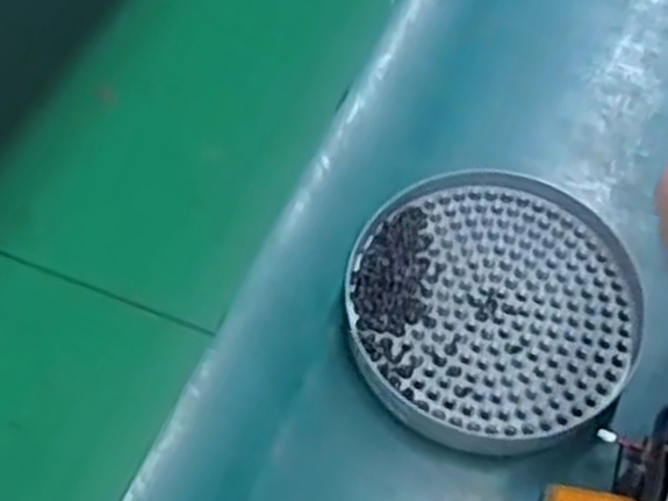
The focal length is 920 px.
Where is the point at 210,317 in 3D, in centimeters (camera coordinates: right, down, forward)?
(-5.2, 2.8, 39.0)

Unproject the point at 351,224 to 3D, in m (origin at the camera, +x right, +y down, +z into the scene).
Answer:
(0.007, -0.011, 0.394)

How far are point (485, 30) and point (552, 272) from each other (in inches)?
5.50

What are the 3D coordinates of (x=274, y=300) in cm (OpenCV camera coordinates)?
(-2.4, 2.0, 37.9)

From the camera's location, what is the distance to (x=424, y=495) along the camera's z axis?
34.1cm

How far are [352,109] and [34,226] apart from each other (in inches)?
6.09

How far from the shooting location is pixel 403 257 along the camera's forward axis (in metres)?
0.374

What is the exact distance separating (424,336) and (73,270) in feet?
0.515

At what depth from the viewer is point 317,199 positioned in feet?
1.316

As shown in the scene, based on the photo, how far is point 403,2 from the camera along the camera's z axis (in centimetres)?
45.9

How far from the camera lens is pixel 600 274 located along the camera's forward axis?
37.3 cm

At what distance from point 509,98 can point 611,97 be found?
48 mm

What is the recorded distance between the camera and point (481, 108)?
0.423 metres

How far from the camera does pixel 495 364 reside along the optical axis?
1.160 feet

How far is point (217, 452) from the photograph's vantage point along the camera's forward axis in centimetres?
34.2

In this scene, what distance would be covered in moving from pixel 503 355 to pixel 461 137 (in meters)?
0.108

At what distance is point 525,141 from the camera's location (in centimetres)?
41.6
